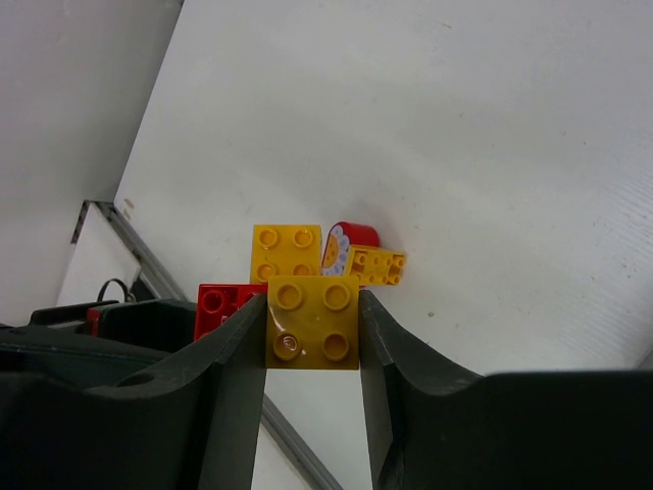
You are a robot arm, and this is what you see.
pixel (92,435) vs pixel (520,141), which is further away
Pixel (520,141).
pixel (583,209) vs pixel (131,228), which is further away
Pixel (131,228).
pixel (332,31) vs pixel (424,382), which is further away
Pixel (332,31).
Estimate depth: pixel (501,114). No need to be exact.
13 inches.
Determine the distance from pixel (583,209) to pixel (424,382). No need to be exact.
11 inches.
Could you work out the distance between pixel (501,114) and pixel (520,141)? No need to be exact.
1 inch.
